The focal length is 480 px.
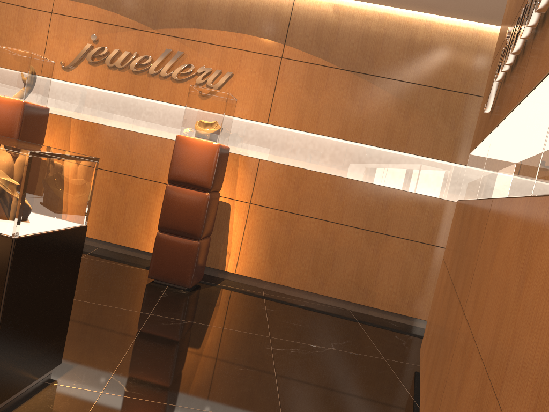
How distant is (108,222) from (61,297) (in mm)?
3268

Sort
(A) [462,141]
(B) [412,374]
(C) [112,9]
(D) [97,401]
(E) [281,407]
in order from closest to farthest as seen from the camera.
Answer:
(D) [97,401]
(E) [281,407]
(B) [412,374]
(A) [462,141]
(C) [112,9]

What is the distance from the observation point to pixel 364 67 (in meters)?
5.19

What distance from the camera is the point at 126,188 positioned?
220 inches

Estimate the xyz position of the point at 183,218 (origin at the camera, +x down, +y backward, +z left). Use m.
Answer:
(0.12, -4.67, 0.90)

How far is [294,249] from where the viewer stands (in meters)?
5.38

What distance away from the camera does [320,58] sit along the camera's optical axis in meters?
5.24

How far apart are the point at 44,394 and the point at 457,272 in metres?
2.32

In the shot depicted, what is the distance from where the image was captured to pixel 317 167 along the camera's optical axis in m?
5.31

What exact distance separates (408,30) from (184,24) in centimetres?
249

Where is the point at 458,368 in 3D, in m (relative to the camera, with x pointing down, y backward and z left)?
(0.63, -1.86, -0.72)

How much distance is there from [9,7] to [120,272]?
137 inches

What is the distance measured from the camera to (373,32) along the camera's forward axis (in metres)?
5.17

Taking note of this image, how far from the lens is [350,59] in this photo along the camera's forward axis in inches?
205

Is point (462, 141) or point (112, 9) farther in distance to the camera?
point (112, 9)

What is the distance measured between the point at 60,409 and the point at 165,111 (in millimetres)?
3793

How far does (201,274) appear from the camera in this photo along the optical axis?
5.02 m

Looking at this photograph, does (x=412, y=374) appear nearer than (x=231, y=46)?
Yes

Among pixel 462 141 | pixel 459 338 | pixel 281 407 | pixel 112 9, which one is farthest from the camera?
pixel 112 9

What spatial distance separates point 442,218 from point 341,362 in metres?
2.23

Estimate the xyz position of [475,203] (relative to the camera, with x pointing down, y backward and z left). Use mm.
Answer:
(-14, -2673, -1129)

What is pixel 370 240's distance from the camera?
17.3 feet

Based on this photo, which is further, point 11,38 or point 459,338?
point 11,38
